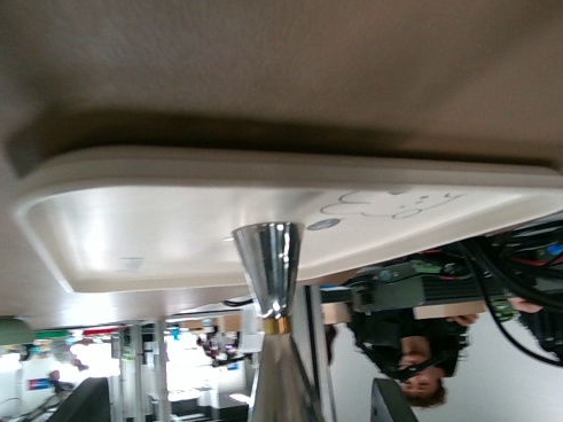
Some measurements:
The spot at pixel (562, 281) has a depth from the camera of 14.2 inches.
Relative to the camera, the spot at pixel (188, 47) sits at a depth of 3.4 inches.
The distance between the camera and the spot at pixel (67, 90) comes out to 3.7 inches.
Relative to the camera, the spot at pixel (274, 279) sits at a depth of 9.3 inches.
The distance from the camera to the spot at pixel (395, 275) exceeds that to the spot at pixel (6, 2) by 19.2 inches.
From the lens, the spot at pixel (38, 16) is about 2.9 inches away.
